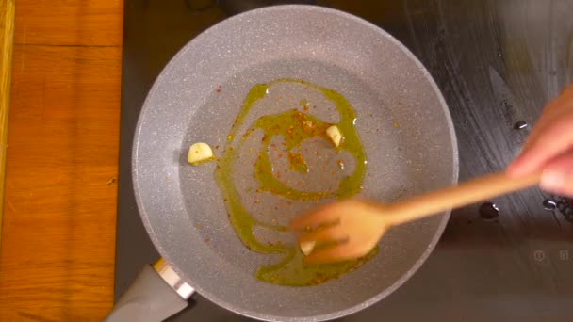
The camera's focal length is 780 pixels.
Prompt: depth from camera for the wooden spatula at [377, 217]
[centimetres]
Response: Approximately 64 cm.

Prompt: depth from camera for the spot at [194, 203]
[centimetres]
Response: Approximately 70 cm.

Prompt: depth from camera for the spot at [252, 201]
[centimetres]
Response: Approximately 69 cm.

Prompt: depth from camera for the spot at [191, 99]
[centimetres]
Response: Approximately 71 cm.

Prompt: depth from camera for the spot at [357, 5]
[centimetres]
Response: Approximately 72 cm.

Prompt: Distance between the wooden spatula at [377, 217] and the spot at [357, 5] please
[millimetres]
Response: roughly 209 mm

